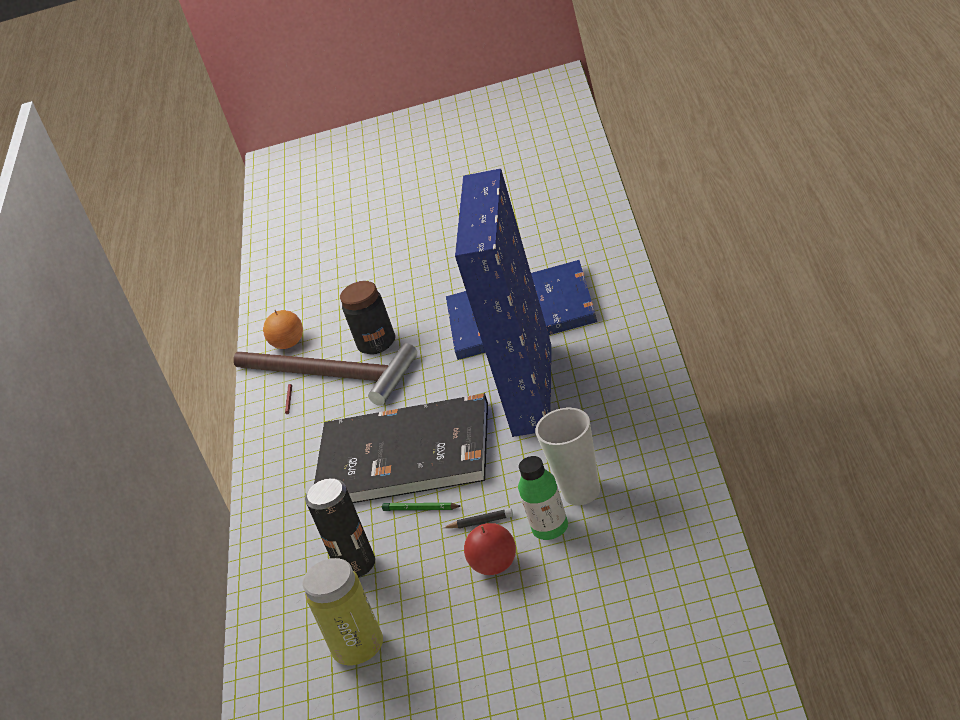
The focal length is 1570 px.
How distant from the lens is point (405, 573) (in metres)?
1.98

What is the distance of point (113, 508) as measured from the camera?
2.75 meters

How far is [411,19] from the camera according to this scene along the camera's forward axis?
9.394 feet

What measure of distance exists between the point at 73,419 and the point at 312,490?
0.87 meters

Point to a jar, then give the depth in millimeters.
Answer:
[367,317], 2324 millimeters

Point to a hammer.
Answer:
(337, 368)

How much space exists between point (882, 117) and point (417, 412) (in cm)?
246.9

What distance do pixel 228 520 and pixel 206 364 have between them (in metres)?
0.73

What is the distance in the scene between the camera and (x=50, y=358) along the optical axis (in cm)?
263.7

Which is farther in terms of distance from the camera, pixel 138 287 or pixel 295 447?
pixel 138 287

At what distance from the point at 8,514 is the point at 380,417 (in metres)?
0.57

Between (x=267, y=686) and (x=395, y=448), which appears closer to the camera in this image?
(x=267, y=686)

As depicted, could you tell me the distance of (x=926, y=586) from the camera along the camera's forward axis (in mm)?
2951

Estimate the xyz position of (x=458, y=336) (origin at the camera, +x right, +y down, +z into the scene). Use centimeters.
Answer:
(-3.2, -3.5, 232.4)

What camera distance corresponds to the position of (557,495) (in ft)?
6.37

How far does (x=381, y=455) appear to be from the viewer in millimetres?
2149

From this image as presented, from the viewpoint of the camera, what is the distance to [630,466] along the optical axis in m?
2.03

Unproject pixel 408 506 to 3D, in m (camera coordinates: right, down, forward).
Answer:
(-0.094, 0.193, 2.069)

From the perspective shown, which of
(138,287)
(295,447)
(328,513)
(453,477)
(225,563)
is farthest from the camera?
(138,287)
